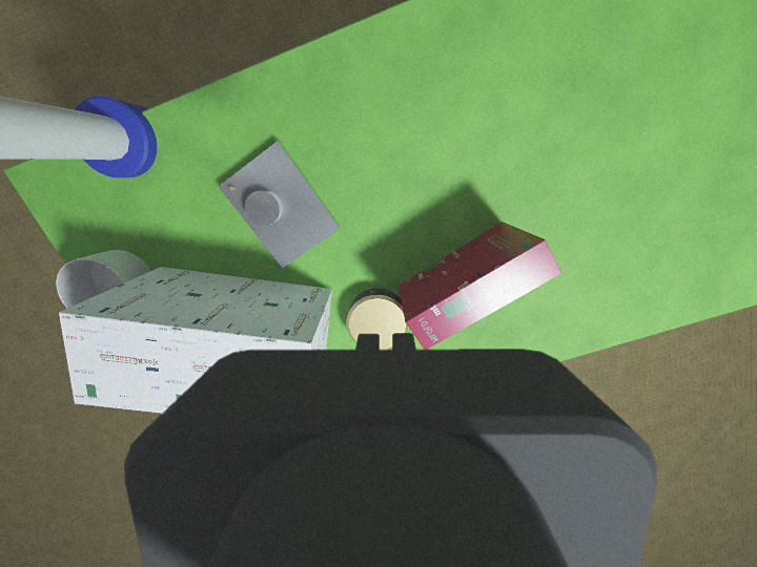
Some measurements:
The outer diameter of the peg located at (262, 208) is 4.2 centimeters.
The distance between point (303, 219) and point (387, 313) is 16.4 centimeters.
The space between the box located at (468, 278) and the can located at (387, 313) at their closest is 0.7 centimeters.
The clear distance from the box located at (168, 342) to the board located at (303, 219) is 2.6 centimeters.
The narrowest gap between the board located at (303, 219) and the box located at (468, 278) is 11.3 centimeters.
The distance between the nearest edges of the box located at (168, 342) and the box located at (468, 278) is 9.4 centimeters.
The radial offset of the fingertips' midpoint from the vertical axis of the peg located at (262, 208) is 14.8 centimeters.
